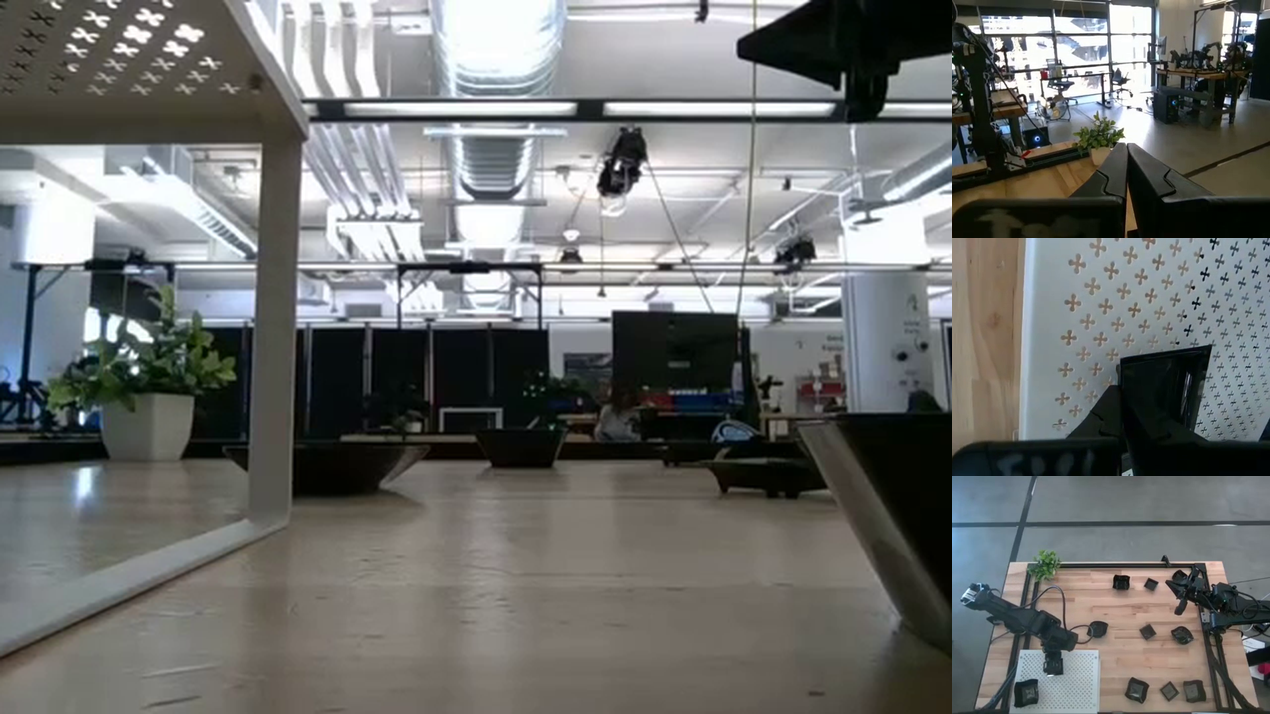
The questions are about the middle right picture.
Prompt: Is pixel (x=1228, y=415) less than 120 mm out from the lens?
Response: No.

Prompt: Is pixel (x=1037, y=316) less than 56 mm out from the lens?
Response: No.

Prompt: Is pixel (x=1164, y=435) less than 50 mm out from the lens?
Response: No.

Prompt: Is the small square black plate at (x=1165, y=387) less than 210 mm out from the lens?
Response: Yes.

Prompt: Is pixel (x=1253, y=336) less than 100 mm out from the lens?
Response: No.

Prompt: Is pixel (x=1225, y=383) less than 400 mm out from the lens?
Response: Yes.

